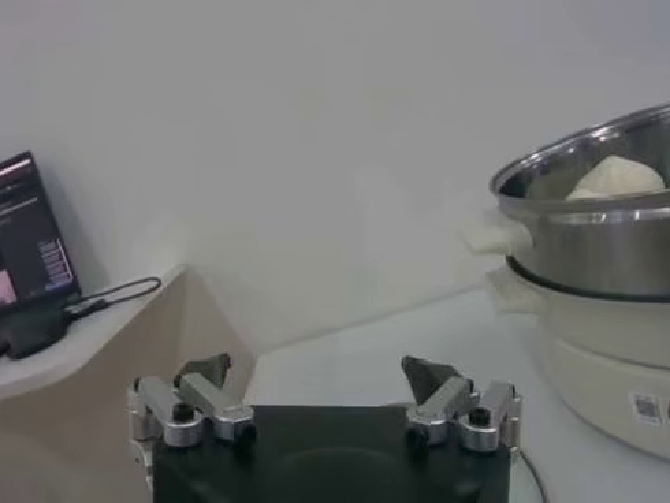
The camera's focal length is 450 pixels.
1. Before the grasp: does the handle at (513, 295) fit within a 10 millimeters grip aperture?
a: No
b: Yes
a
